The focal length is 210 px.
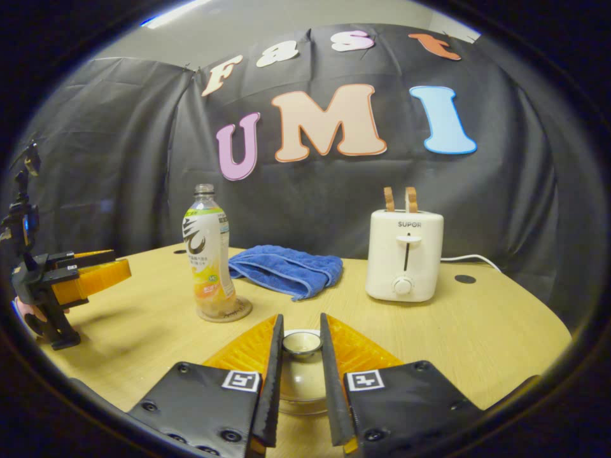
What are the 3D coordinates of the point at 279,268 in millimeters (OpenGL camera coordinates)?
(-59, -99, -445)

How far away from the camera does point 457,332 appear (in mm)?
200

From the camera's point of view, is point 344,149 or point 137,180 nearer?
point 344,149

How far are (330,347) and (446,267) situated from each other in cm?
57.8

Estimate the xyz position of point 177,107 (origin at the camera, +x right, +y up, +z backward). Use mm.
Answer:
(-877, 953, -960)

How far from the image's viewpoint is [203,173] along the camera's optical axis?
3.005 ft

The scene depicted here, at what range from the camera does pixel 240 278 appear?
47.6 cm

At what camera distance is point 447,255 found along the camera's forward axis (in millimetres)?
530

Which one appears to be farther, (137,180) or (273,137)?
(137,180)

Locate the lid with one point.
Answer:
[301,344]

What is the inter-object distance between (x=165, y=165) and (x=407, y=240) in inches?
54.75

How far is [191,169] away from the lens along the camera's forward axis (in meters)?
0.944

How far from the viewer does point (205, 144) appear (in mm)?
887

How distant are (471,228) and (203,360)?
0.720 metres

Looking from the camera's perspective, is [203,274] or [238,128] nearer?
[203,274]

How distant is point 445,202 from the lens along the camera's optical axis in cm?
50.8

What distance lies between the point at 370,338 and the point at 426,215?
0.778 ft

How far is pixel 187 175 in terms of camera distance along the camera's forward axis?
963mm
